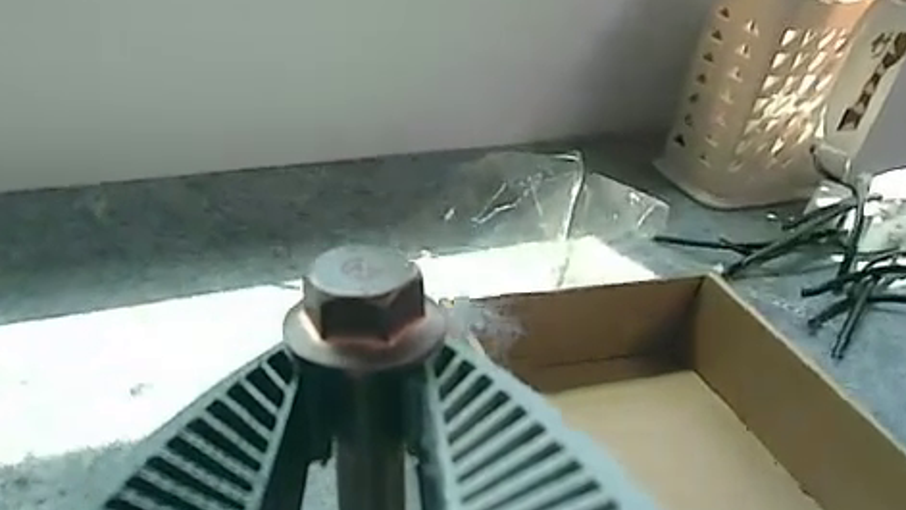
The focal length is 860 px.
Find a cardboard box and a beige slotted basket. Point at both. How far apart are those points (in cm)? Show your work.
Cardboard box: at (781, 480), depth: about 37.6 cm
Beige slotted basket: at (776, 41), depth: about 54.6 cm
Offset across the image: about 23.5 cm
Depth offset = 54.6 - 37.6 = 17.0 cm
Straight-line distance = sqrt(offset across the image^2 + depth offset^2) = sqrt(23.5^2 + 17.0^2) = 29.0 cm
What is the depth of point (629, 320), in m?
0.420
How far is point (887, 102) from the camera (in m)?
0.774
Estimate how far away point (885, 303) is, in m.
0.529
